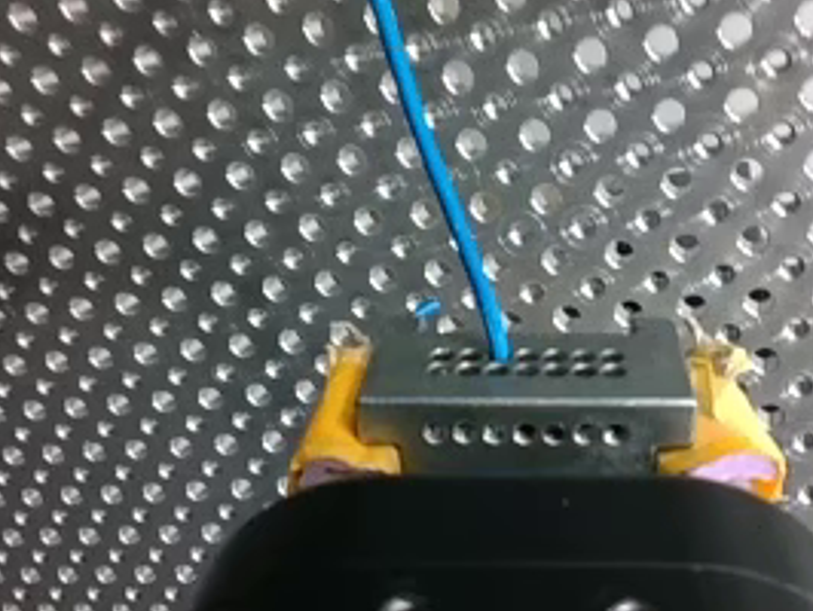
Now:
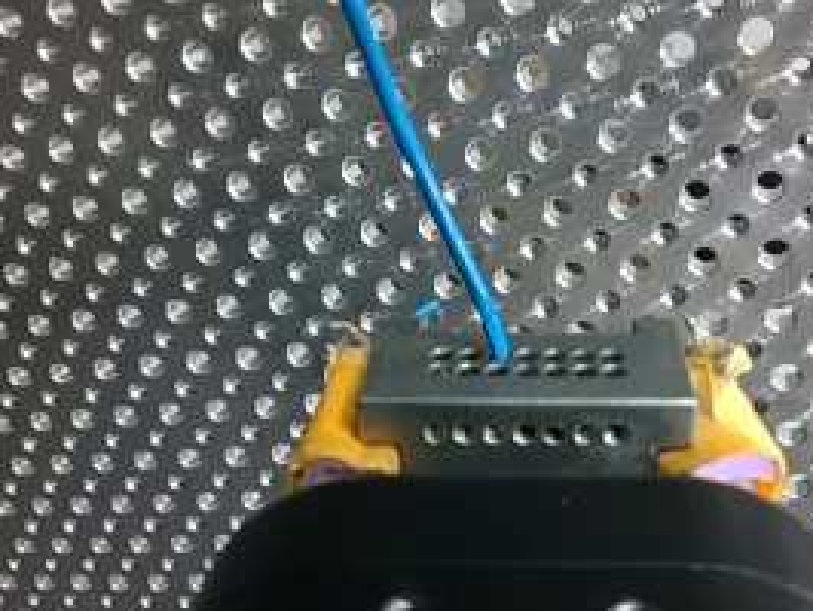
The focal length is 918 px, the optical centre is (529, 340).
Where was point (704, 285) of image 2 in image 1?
hidden
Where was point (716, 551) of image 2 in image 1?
on the gripper
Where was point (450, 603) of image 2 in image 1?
on the gripper
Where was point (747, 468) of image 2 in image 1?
on the gripper
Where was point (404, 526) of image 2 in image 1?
on the gripper
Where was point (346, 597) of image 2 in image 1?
on the gripper
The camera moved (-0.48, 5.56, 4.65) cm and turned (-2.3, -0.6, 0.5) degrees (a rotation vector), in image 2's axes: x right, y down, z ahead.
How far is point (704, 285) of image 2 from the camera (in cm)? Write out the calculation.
In image 1: hidden, so can't triangulate
Depth by eye ≈ 27.7 cm
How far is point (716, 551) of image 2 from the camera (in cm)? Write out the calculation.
In image 1: it moves with the camera, so can't triangulate
Depth by eye ≈ 8.2 cm
